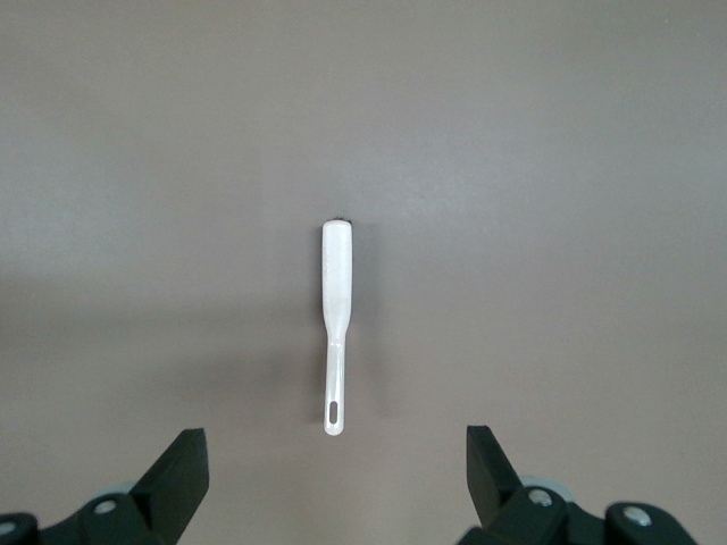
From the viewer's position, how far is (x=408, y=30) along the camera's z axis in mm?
600

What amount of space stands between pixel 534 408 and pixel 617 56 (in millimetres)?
516

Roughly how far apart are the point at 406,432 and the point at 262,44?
0.59 m

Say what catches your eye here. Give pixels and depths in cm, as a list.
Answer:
- beige brush (336, 307): 58.7 cm

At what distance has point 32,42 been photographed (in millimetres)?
594

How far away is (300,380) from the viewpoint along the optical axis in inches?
25.19

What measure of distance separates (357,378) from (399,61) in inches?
17.77

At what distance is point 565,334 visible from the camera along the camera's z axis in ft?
2.10

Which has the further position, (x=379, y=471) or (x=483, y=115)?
(x=379, y=471)

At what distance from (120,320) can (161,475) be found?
591 millimetres

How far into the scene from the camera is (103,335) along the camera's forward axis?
0.63 m

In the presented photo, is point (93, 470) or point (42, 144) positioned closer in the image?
point (42, 144)

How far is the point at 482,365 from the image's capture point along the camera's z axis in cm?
64.3

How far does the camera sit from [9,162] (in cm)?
60.7

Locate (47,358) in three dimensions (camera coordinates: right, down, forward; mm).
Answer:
(-464, 122, 632)

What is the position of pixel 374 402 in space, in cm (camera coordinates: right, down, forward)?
(1.2, 18.8, 64.5)

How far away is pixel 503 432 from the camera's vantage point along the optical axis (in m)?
0.65
